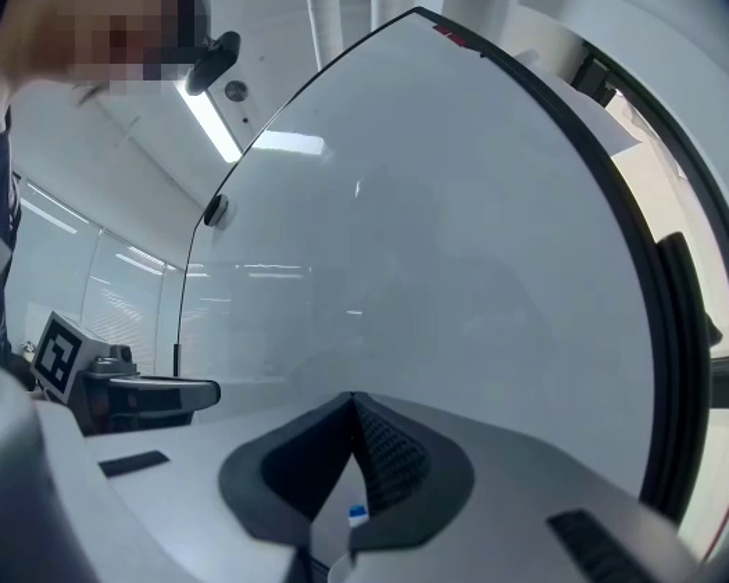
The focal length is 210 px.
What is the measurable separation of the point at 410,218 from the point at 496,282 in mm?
84

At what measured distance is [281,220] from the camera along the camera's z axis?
291 millimetres

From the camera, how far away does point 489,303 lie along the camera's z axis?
123 millimetres

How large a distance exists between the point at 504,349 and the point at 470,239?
0.249 ft

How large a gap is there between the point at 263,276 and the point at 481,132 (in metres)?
0.32

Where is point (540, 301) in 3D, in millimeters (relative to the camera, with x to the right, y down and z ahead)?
(106, 6, 105)

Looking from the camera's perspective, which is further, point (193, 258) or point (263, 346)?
point (193, 258)

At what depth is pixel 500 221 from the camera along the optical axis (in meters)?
0.12

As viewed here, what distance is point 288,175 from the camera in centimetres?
30.9

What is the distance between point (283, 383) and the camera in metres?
0.23

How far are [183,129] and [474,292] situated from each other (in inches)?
119.99

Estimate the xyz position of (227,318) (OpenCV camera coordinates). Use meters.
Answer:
(-0.270, 0.054, 0.362)

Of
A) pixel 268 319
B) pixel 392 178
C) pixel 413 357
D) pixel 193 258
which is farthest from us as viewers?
pixel 193 258

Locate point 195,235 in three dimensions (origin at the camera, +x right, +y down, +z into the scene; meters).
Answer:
(-0.803, -0.269, 0.803)

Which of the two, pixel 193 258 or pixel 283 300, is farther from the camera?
pixel 193 258

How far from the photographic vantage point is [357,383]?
0.555ft

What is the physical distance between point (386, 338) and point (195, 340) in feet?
2.11

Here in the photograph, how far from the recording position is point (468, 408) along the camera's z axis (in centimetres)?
11.8

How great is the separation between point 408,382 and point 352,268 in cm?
11.0

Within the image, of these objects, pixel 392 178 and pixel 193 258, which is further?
pixel 193 258

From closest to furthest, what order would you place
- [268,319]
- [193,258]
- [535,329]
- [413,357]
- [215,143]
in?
1. [535,329]
2. [413,357]
3. [268,319]
4. [193,258]
5. [215,143]

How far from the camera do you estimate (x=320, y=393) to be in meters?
0.19

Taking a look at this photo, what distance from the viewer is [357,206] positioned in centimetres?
20.3
